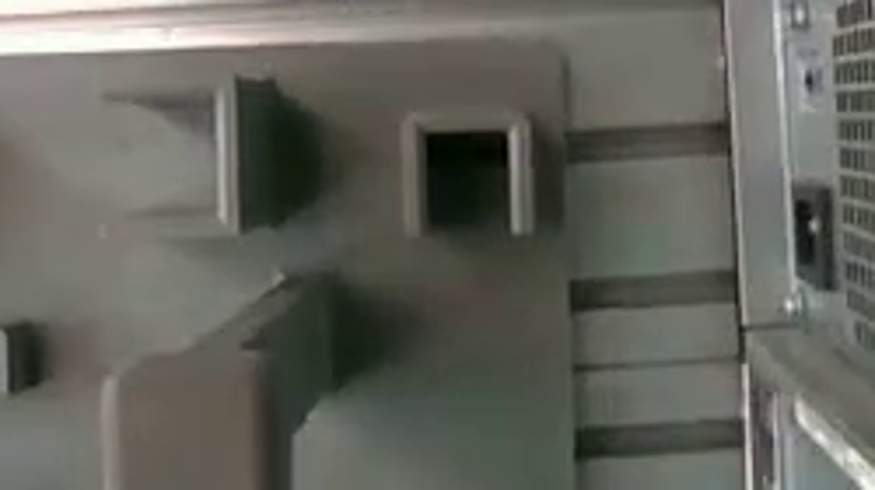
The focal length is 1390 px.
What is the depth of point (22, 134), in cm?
36.7
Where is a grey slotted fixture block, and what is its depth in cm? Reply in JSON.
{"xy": [201, 421], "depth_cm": 22.7}
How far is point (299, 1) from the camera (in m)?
0.375
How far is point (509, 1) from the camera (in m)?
0.376
